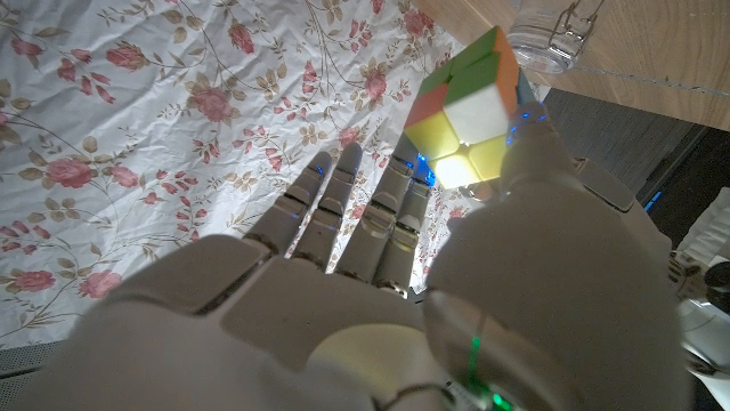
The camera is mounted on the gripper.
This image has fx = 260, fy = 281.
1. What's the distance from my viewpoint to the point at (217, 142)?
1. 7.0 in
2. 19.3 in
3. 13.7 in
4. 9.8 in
2
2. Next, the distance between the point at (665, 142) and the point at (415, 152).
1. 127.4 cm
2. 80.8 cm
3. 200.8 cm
3
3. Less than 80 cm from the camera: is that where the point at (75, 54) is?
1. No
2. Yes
2
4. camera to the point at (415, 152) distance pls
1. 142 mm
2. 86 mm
1
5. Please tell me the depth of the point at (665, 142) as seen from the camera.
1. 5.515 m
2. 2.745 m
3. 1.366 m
3
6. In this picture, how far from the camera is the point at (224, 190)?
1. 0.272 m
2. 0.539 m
2
